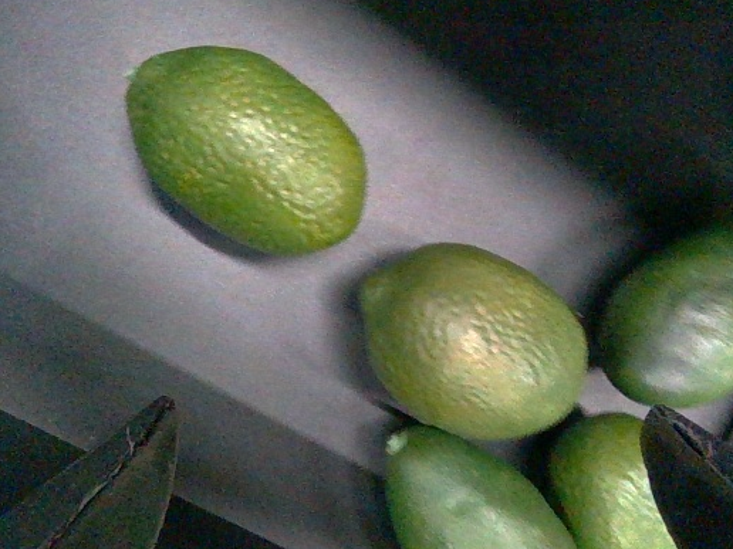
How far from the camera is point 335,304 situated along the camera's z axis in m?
0.223

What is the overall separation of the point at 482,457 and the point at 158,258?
137mm

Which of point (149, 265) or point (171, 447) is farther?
point (149, 265)

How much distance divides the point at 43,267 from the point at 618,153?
0.772 feet

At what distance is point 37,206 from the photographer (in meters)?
0.194

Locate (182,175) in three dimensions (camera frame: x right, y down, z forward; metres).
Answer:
(-0.053, -0.029, 0.164)

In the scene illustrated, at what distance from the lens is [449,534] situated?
7.29 inches

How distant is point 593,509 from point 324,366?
0.365 feet

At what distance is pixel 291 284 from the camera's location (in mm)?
218

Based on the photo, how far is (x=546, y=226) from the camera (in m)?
0.244

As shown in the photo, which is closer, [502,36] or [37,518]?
[37,518]

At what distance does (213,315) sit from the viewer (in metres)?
0.212

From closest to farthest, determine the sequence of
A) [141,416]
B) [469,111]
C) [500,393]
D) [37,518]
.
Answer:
[37,518] < [141,416] < [500,393] < [469,111]

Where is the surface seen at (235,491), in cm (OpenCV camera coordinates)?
(-5.1, 8.5, 21.6)

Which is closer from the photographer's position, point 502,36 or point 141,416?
point 141,416

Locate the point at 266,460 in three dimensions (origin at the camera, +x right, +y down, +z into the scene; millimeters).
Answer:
(-39, 73, 219)

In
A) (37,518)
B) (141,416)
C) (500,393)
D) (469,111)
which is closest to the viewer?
(37,518)

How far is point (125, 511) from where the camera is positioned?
0.079m

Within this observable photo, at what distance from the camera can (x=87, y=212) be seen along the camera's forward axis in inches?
7.81

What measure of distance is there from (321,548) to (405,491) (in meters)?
0.059

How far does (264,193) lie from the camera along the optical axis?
0.535 feet

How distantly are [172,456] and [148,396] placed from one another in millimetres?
120

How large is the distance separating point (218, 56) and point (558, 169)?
0.149 metres
